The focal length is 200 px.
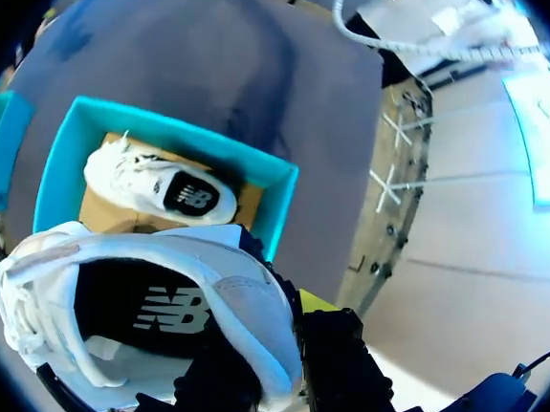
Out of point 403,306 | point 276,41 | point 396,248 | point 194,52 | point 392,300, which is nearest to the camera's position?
point 194,52

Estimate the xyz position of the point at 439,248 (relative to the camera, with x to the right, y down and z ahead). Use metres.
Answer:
(1.162, 0.289, 1.061)

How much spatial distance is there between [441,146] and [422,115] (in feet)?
1.781

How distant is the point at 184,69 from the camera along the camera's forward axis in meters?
0.340

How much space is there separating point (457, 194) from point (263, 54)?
64.30 inches

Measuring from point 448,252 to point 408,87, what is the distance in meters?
1.965

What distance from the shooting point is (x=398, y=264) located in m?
1.346

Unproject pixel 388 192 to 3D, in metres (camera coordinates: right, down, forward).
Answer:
(0.927, -0.116, 1.467)

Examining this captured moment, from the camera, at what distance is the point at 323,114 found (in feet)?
1.426

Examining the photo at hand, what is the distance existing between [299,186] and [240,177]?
0.124 m

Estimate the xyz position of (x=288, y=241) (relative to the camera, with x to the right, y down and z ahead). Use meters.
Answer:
(0.026, 0.070, 0.393)

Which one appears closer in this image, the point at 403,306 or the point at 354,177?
the point at 354,177

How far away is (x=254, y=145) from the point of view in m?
0.383

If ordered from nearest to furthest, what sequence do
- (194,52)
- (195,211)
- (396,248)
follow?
(195,211) → (194,52) → (396,248)

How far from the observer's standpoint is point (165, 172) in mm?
232

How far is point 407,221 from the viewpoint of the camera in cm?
149.4

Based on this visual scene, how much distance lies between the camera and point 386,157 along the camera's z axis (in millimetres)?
1498

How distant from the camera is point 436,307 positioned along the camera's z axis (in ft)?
2.690

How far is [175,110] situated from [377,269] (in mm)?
1597

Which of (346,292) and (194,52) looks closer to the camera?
(194,52)

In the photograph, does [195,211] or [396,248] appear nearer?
[195,211]

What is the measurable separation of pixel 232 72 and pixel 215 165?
0.773ft

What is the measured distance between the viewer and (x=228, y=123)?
1.207ft
